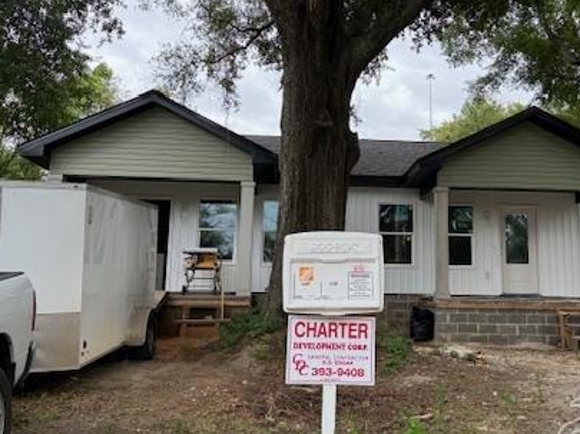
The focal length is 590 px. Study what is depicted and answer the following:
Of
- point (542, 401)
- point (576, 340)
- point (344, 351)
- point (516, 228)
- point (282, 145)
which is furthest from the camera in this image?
point (516, 228)

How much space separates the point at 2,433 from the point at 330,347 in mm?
2626

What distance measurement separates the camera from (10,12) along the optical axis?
1087cm

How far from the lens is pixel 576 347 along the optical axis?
35.8 ft

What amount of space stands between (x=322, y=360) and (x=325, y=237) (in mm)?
740

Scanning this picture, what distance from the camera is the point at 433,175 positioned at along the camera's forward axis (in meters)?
12.3

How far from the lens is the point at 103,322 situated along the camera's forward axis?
24.5 ft

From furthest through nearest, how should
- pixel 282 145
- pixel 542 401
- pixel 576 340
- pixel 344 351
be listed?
pixel 576 340 → pixel 282 145 → pixel 542 401 → pixel 344 351

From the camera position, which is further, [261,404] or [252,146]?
[252,146]

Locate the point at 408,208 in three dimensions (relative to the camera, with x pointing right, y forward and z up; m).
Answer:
(2.83, 13.83, 0.20)

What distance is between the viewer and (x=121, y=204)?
8.11 metres

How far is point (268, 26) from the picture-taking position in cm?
1353

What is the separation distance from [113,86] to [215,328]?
2732cm

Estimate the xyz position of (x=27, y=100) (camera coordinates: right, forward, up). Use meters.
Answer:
(-5.35, 12.84, 2.41)

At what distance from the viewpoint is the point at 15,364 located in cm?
482

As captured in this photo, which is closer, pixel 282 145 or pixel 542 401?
pixel 542 401

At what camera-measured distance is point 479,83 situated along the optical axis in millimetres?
18595

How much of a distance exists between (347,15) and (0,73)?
244 inches

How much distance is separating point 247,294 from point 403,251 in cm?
394

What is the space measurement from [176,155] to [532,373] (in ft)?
26.1

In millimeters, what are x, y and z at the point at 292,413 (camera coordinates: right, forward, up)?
(40, 5633, -1834)

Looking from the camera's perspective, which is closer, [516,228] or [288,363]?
[288,363]

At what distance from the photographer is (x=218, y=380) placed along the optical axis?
718 centimetres
